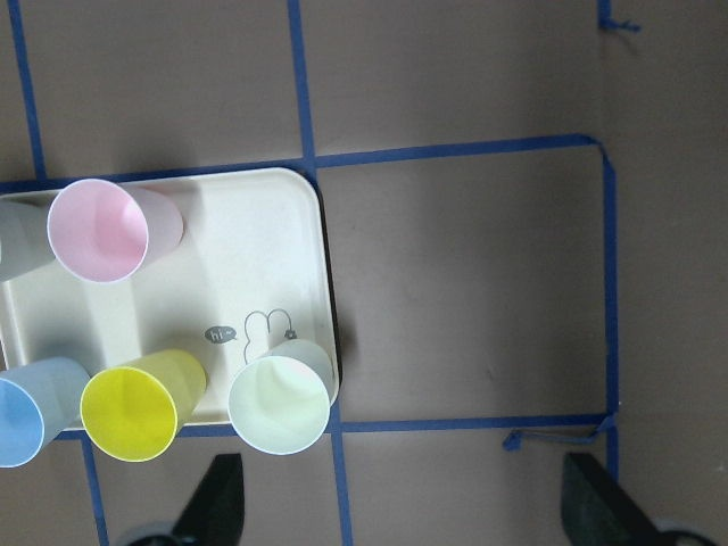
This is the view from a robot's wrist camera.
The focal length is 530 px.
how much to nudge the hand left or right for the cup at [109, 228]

I need to move sideways to line up with the cup at [109, 228], and the move is 9.0 in to the left.

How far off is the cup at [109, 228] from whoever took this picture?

The cup at [109, 228] lies at roughly 17.2 in from the camera.

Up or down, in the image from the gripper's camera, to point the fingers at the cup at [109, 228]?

Per the wrist feed, pointing the jaws at the cup at [109, 228] needs a move up.

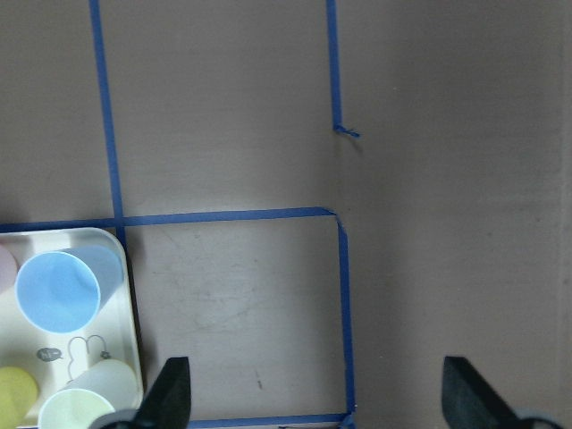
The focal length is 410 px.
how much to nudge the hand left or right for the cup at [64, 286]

I need to move sideways to line up with the cup at [64, 286], and the move is 9.8 in to the left.

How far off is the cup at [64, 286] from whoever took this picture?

The cup at [64, 286] lies at roughly 17.0 in from the camera.

